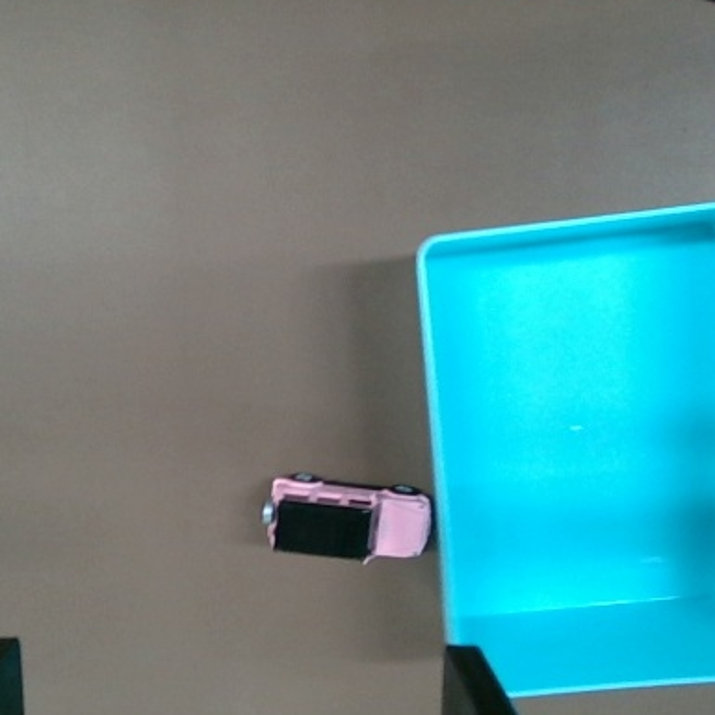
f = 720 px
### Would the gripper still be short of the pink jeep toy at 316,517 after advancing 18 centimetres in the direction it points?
yes

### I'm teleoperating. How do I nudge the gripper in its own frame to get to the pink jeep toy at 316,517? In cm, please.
3.6 centimetres to the right, 7.2 centimetres down, 35.7 centimetres forward

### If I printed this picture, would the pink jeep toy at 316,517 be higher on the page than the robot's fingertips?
yes

